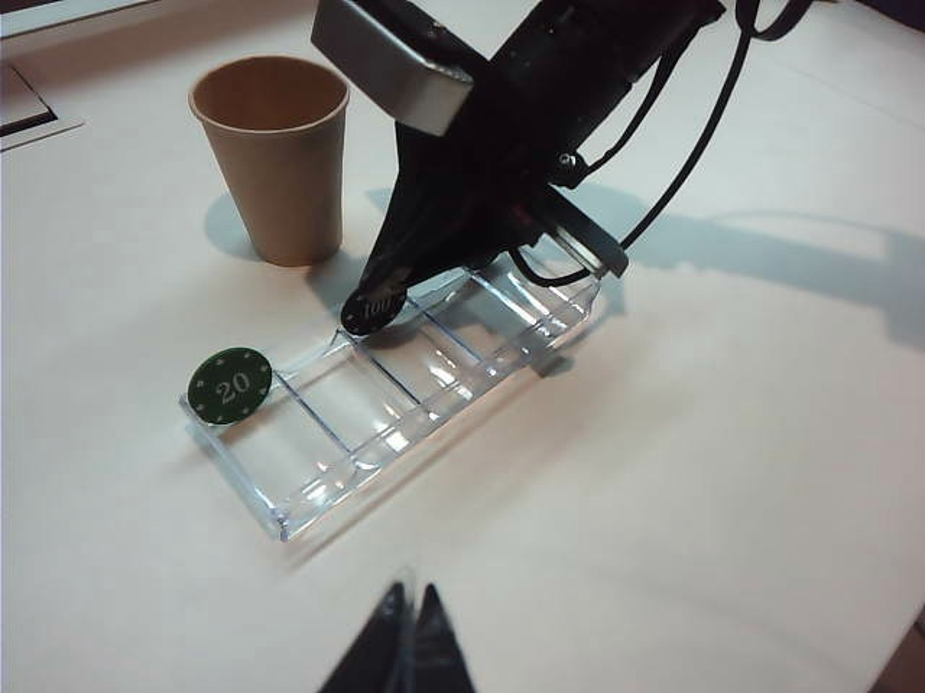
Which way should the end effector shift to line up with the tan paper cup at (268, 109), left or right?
left
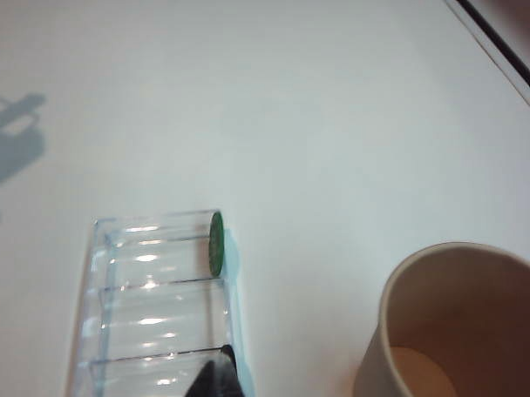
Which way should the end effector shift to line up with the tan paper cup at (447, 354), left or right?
right
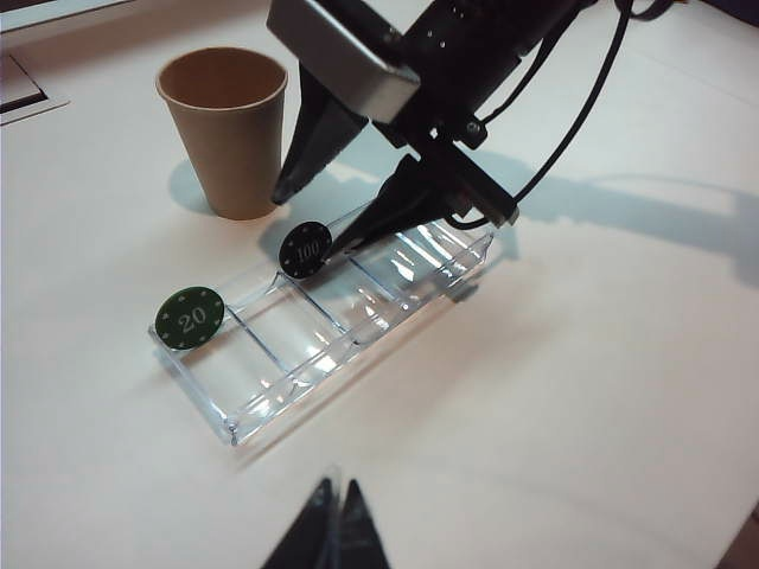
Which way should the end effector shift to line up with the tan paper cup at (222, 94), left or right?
left
